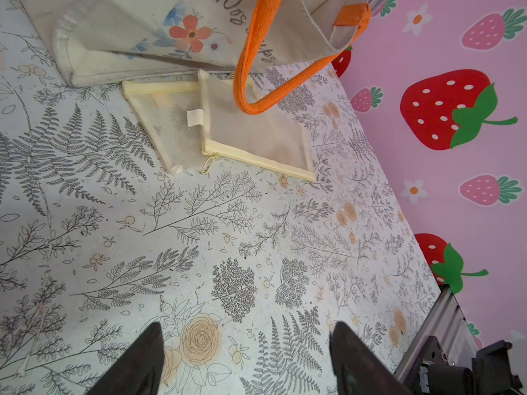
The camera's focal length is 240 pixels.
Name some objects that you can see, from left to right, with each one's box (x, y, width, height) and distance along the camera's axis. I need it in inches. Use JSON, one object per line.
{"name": "translucent mesh zipper pouch", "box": [122, 81, 86, 92], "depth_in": 11.8}
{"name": "translucent mesh zipper pouch", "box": [189, 70, 127, 112], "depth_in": 15.8}

